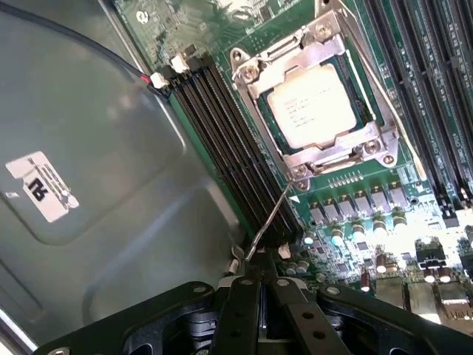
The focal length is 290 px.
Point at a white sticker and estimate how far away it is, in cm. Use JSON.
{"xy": [43, 185], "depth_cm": 13.1}
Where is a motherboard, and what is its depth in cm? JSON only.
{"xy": [338, 100], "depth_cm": 16.2}
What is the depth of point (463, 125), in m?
0.147
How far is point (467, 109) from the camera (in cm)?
14.2
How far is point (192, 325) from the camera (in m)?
0.099
